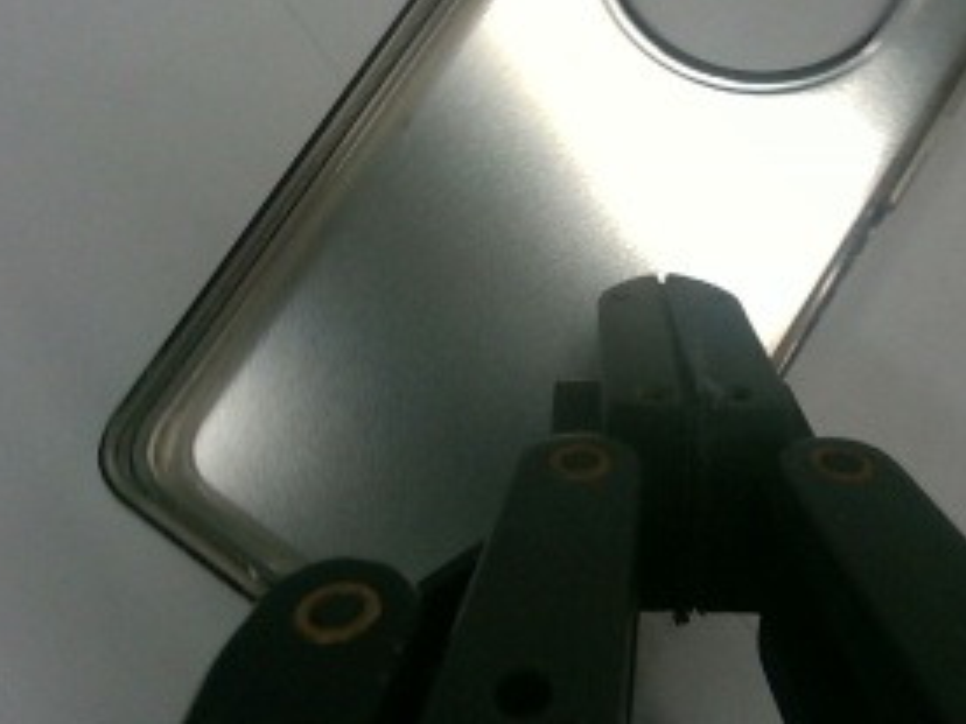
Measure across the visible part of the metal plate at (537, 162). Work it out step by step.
True size ≈ 8.5 cm
Edge pixels: (387, 46), (800, 341)
Apparent size = sqrt((800 - 387)^2 + (341 - 46)^2) = 508 px
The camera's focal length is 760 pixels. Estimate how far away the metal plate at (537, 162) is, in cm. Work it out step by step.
Depth = focal length * true size / apparent size = 760 * 8.5 / 508 = 12.7 cm
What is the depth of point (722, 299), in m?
0.109
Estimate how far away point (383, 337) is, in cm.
12.2
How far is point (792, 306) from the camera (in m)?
0.118
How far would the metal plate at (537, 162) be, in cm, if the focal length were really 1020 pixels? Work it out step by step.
Depth = focal length * true size / apparent size = 1020 * 8.5 / 508 = 17.1 cm
